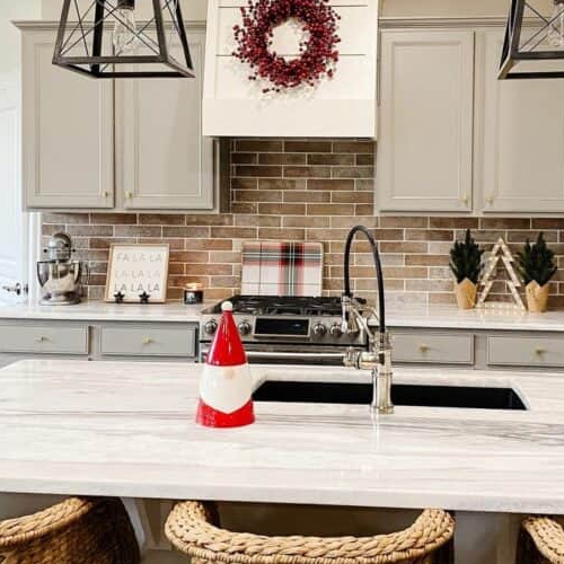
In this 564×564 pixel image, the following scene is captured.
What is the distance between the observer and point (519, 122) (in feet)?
12.8

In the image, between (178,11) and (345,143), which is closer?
(178,11)

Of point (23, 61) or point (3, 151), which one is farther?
point (3, 151)

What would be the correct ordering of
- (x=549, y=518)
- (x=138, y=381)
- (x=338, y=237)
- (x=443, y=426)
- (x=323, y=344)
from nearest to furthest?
1. (x=549, y=518)
2. (x=443, y=426)
3. (x=138, y=381)
4. (x=323, y=344)
5. (x=338, y=237)

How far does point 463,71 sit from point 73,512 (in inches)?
117

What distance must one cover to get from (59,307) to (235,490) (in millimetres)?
2793

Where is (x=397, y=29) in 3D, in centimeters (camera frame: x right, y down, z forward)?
(56, -122, 392)

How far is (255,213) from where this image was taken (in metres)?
4.48

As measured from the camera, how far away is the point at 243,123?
3.90 meters

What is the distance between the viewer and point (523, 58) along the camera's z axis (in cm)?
192

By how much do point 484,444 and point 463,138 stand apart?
2.37 meters

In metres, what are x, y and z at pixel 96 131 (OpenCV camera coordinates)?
(-0.93, -0.76, 4.20)

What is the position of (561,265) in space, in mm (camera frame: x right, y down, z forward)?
(1461, -85, 4281)

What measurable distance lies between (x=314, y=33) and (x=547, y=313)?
1.79 m

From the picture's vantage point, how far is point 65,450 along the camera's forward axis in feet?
5.97

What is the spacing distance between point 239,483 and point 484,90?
2.83 metres

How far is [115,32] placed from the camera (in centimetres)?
220

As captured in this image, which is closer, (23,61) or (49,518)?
(49,518)

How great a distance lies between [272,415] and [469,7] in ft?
9.39

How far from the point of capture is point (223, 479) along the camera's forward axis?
64.6 inches

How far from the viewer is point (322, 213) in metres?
4.43

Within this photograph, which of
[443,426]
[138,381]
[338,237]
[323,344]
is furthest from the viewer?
[338,237]

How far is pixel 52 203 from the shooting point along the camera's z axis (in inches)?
168
